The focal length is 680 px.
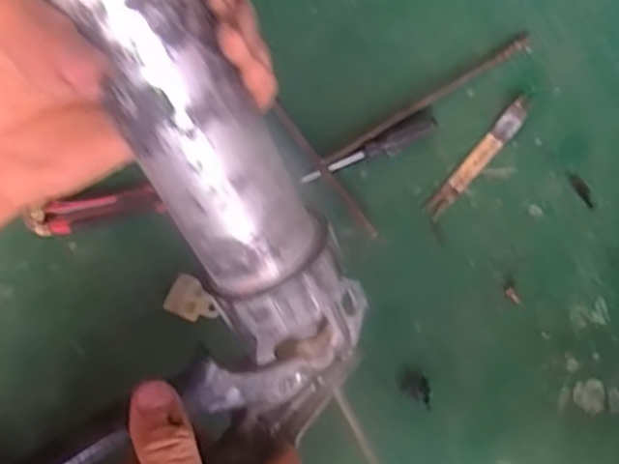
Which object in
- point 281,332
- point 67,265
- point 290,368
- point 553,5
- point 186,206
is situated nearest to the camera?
point 186,206

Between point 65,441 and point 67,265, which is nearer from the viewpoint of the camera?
point 65,441

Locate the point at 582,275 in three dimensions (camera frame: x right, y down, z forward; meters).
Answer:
(0.281, 0.045, 0.691)

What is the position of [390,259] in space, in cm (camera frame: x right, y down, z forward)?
(8.2, 2.8, 68.9)

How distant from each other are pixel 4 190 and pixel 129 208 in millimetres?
432

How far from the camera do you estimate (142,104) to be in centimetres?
24.4

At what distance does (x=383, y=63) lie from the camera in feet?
2.536

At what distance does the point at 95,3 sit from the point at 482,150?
0.569 metres

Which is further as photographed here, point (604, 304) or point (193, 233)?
point (604, 304)

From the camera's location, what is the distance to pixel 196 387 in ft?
1.050

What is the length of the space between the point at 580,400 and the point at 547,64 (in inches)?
14.61

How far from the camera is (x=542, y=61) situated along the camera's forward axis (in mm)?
763

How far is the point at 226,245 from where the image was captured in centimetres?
28.6

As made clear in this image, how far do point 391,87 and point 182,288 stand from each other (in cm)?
32.7

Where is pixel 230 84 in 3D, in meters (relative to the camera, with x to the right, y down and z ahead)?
(-0.030, -0.056, 0.258)

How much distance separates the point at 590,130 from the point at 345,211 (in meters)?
0.292

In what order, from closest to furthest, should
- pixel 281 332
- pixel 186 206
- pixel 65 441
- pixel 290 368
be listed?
pixel 186 206
pixel 281 332
pixel 290 368
pixel 65 441

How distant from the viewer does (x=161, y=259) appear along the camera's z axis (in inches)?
27.61

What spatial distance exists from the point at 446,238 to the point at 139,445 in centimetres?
47.4

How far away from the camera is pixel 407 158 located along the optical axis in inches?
28.53

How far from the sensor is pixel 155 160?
26.0 centimetres

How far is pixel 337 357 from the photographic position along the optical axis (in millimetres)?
370

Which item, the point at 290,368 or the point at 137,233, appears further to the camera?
the point at 137,233
